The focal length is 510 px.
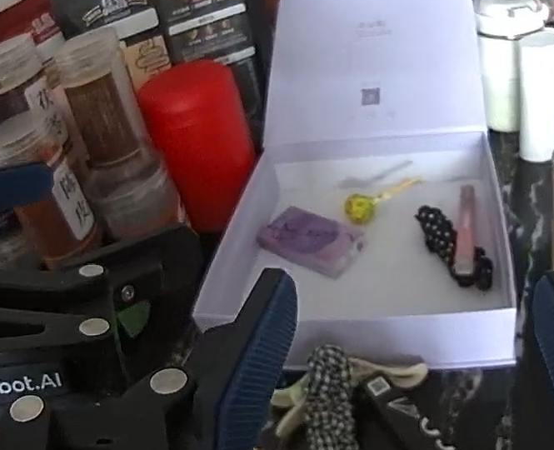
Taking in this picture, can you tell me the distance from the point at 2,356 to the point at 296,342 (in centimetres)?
27.0

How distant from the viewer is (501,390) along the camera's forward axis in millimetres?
311

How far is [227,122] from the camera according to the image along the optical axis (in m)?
0.471

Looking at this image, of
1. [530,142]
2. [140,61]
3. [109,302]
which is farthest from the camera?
[140,61]

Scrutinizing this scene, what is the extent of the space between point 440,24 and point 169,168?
1.027 feet

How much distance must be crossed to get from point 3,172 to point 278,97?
364 mm

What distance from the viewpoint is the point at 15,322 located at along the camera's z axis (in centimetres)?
10.8

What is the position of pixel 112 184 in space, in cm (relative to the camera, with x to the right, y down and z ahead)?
(-14.3, -3.0, 42.6)

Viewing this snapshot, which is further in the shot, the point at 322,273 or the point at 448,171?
the point at 448,171

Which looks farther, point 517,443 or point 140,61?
point 140,61

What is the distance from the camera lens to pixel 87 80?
0.378 m

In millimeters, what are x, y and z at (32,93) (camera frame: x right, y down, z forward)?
(-209, -96, 385)

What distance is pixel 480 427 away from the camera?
0.972ft

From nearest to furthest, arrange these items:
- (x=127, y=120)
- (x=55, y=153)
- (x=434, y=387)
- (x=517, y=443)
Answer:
(x=517, y=443), (x=434, y=387), (x=55, y=153), (x=127, y=120)

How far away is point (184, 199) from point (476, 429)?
0.332 meters

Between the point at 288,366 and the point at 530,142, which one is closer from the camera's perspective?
the point at 288,366

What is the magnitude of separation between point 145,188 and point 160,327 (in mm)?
121

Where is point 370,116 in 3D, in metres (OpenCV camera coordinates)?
(0.090, -0.106, 0.489)

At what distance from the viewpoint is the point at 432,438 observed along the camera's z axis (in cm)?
27.7

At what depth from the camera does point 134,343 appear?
436mm

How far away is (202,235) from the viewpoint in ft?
1.736

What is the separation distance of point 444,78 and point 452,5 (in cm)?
9.5

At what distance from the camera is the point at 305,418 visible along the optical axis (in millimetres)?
330
